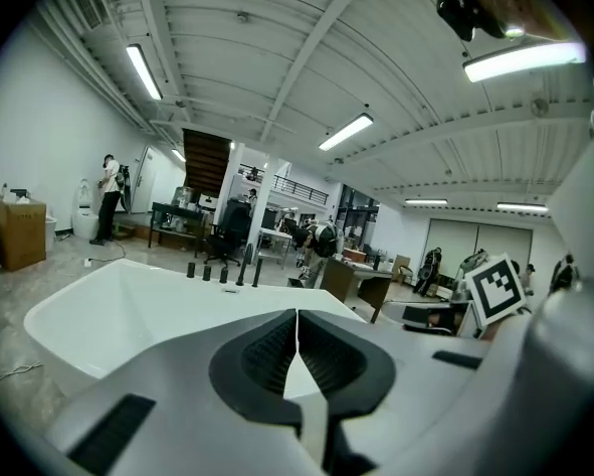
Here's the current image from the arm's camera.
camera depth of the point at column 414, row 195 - 384.1 cm
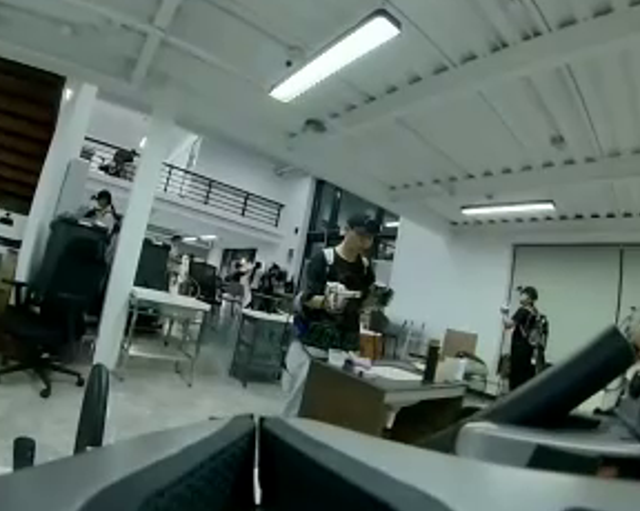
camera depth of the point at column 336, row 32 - 221.3 cm
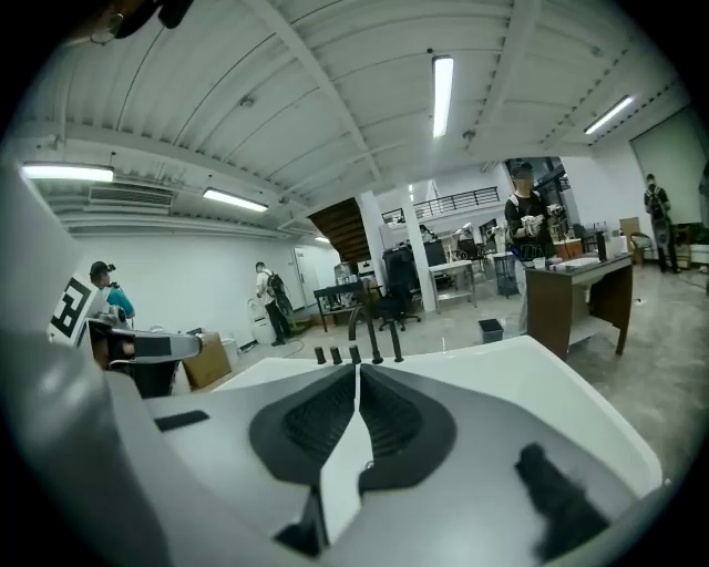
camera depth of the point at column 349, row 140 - 202.8 cm
